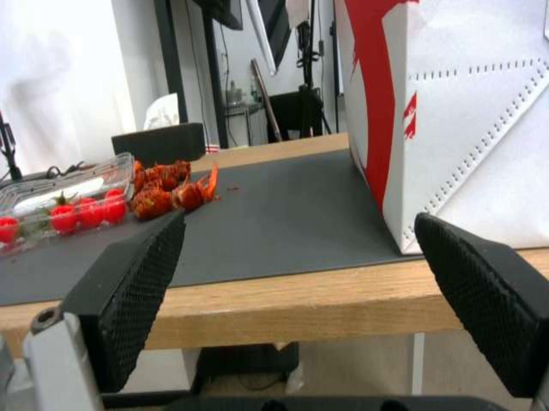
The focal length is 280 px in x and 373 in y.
Question: What's the distance to the bag near 458,113 from the camera position?
Answer: 16.8 centimetres

Question: Compare the spot at 534,131 with the spot at 350,68: which one is closer to the camera?
Answer: The spot at 534,131

Question: What is the depth value of the spot at 109,315?
Answer: 7.0 centimetres

Question: distance from camera to the spot at 230,43?
Answer: 263.4 centimetres

Question: Depth estimate for the spot at 161,241, please.
Answer: 9.9 centimetres

Question: What distance separates the spot at 474,32 from the camera?
Answer: 15.9 centimetres

Question: Depth reading at the spot at 409,184?
Answer: 18.1 centimetres

